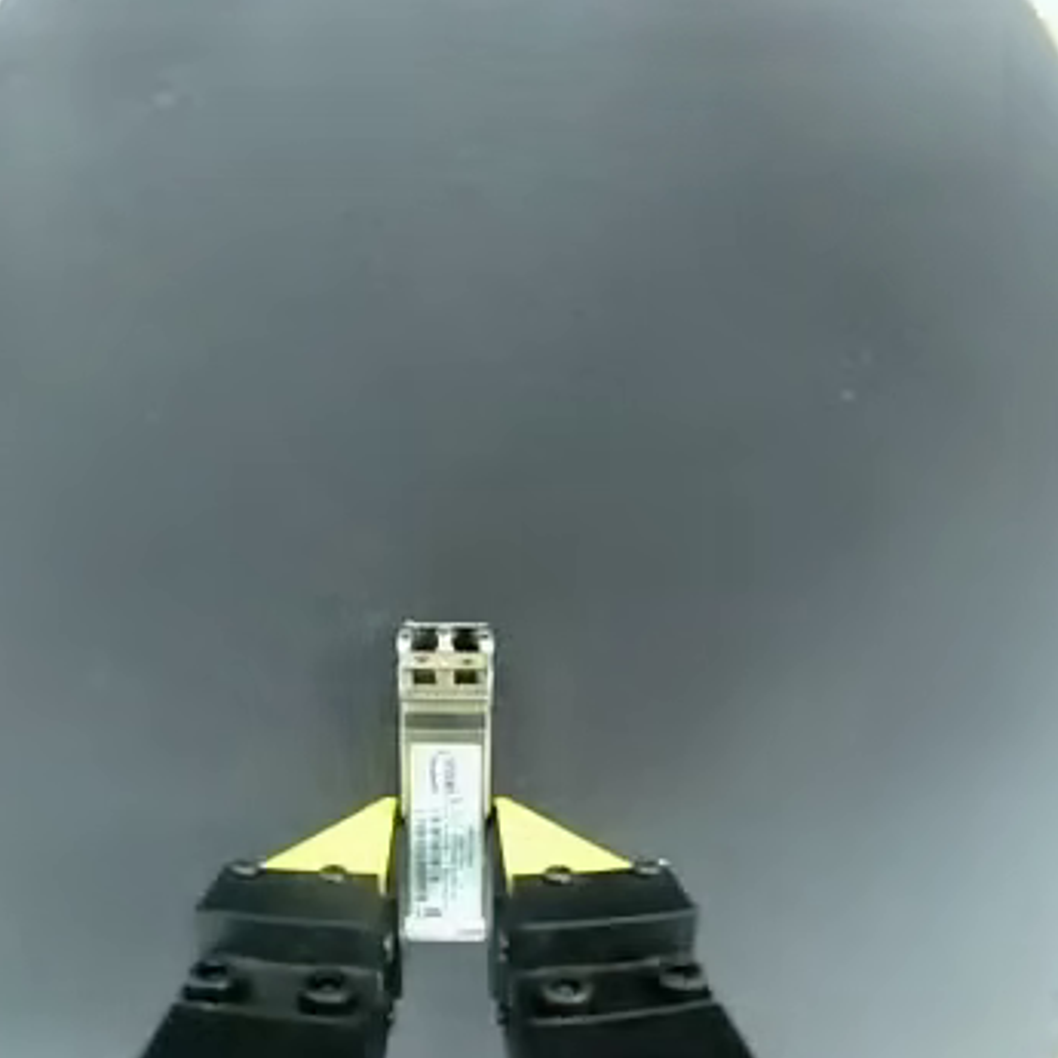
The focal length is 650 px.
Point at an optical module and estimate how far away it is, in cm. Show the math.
Position in the image: (443, 728)
Endpoints: (400, 780), (492, 780)
Size in the image = 492 − 400 = 92 px
True size ≈ 1.5 cm
Depth = focal length × true size / size in the image = 650 × 1.5 / 92 = 10.6 cm
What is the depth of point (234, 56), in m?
0.107
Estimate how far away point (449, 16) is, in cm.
10.3
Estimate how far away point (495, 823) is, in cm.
9.6
